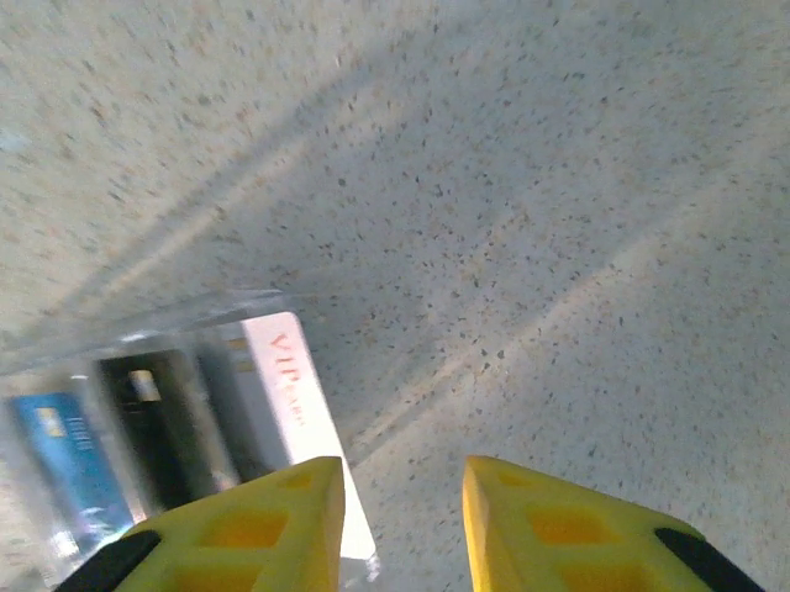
Q1. To start with the leftmost of the two items in the image, which should the arm pick up, the pale pinkish card near (x=289, y=402) or the dark card near (x=153, y=432)?
Options: the dark card | the pale pinkish card
A1. the dark card

Q2. Picture this frame reflected across its vertical center line. On which side of the dark card near (x=153, y=432), right or left, does the pale pinkish card near (x=289, y=402) land?
Options: right | left
A2. left

Q3. After a vertical cut through the gripper's center, which piece, right or left, should I keep to hold on to the blue card near (x=59, y=475)?
Options: left | right
A3. left

Q4. Should a rope on the blue card near (x=59, y=475) be pulled leftwards to centre it in the frame?
Options: no | yes
A4. no

